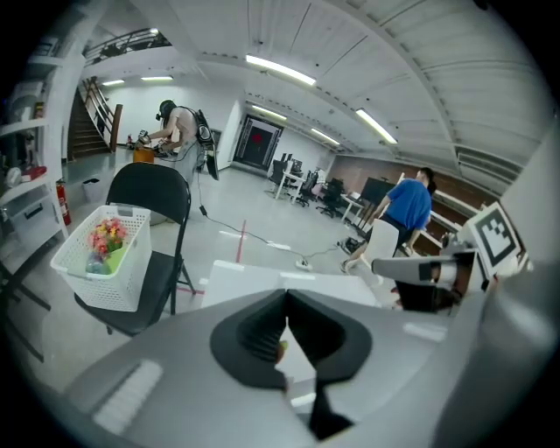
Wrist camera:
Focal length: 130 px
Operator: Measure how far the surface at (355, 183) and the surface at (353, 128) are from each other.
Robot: Just about 2.04 m.
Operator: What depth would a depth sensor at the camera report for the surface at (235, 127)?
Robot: 4.00 m.
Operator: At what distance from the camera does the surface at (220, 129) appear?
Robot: It's about 3.09 m away.
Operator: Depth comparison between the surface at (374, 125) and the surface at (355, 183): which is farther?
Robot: The surface at (355, 183), it's more distant.
